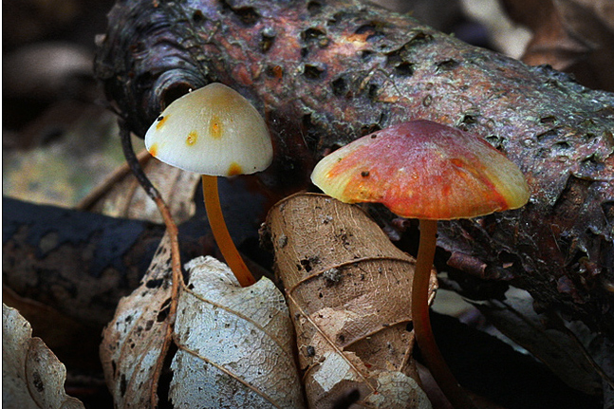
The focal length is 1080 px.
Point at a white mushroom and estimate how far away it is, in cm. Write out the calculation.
Position in the image: (213, 151)
Edge pixels: (199, 88), (245, 284)
Size in pixels = √((245 − 199)² + (284 − 88)²) = 201 px
Real size ≈ 3.0 cm
Depth = focal length × real size ÷ size in pixels = 1080 × 3.0 ÷ 201 = 16.1 cm
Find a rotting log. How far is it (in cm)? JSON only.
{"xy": [580, 158], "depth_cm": 17.3}
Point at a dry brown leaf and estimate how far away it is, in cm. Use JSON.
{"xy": [354, 334], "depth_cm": 16.8}
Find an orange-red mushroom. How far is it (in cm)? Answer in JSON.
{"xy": [428, 196], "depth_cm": 14.6}
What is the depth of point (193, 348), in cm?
16.5
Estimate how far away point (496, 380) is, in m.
0.178
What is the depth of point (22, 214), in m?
0.213
